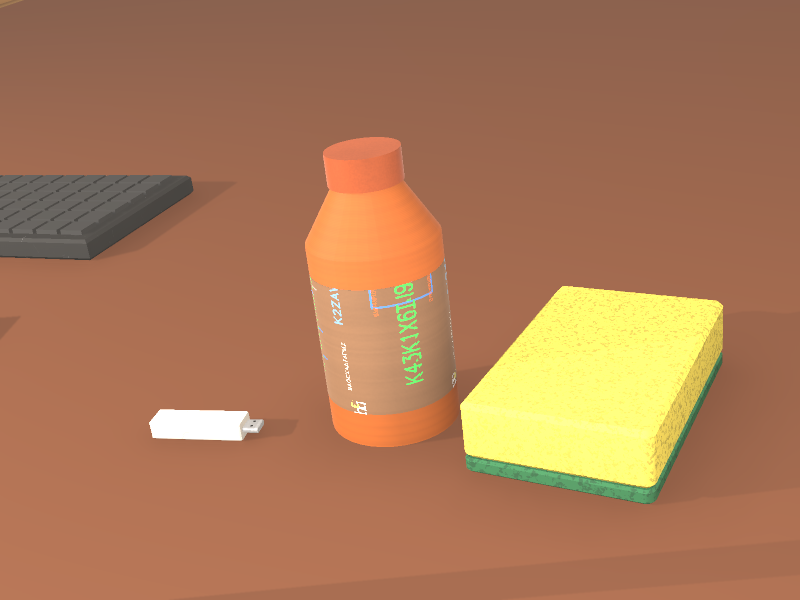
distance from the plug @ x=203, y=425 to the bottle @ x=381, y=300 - 10 centimeters
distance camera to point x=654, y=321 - 43 centimeters
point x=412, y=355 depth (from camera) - 41 centimeters
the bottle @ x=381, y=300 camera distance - 40 centimeters
